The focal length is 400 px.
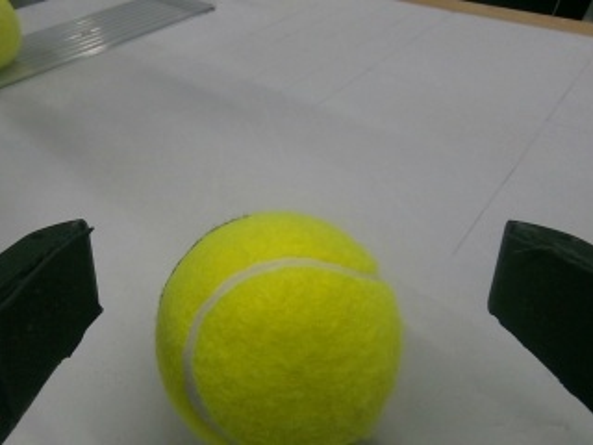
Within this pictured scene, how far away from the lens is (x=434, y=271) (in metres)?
0.17

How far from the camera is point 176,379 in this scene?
0.09 m

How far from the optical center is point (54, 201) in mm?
196

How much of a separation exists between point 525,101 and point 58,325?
29.6 centimetres

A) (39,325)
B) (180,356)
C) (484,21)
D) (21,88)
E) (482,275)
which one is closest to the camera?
(39,325)

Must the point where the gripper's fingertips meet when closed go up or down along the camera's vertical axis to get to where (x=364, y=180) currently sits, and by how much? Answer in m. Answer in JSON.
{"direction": "up", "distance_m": 0.028}

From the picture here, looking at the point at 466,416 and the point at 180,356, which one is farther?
the point at 466,416

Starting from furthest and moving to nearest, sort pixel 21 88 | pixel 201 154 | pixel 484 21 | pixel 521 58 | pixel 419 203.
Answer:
pixel 484 21 → pixel 521 58 → pixel 21 88 → pixel 201 154 → pixel 419 203

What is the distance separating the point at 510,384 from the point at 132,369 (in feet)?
0.42

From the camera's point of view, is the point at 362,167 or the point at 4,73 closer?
the point at 362,167

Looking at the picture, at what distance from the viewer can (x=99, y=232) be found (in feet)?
0.60

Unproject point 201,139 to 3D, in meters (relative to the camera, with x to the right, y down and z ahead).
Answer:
(-0.057, -0.049, 0.237)

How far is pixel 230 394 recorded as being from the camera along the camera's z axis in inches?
3.23

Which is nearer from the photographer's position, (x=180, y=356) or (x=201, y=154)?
(x=180, y=356)

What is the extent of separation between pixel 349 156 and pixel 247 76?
117 millimetres

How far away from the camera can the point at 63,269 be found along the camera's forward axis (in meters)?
0.07

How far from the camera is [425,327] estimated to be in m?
0.15

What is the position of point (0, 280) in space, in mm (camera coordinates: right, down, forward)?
(-46, 9, 58)

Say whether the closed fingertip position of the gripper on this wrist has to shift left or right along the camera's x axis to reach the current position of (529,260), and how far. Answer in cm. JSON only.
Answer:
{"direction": "right", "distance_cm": 4.8}

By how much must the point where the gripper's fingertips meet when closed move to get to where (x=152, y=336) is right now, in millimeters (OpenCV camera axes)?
(-52, 36, 34)

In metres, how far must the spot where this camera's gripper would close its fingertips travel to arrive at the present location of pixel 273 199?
0.09

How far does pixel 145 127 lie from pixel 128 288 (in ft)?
0.41

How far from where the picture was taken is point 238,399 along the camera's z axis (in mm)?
82

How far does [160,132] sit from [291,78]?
4.19 inches

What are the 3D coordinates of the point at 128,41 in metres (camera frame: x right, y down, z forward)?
(-0.146, -0.158, 0.337)

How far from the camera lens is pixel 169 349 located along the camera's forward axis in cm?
9.0

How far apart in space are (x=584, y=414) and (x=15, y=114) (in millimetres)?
333
